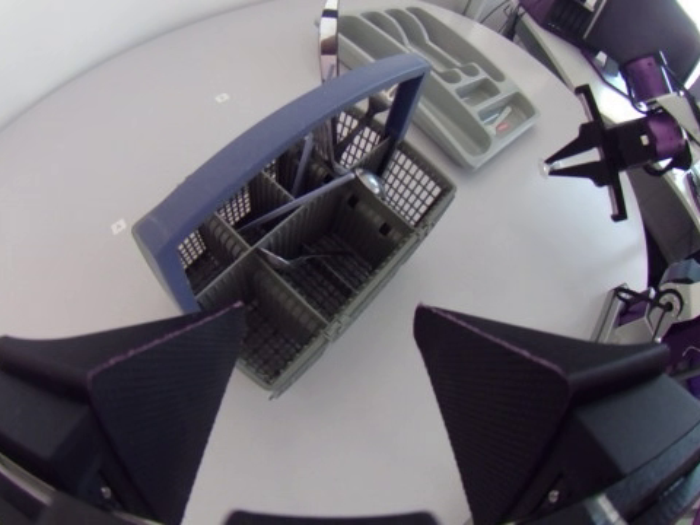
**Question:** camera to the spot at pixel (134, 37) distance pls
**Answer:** About 414 mm from the camera.

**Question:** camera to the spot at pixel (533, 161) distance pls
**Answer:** About 493 mm from the camera.

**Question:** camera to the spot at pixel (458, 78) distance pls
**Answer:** About 472 mm from the camera.

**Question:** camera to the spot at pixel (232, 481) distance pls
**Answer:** About 245 mm from the camera.

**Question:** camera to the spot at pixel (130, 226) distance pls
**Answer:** About 311 mm from the camera.

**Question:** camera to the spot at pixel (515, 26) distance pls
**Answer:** About 1014 mm from the camera.

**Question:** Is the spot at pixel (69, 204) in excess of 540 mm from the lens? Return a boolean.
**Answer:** false

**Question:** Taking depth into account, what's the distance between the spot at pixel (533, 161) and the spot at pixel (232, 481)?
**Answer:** The distance is about 620 mm.

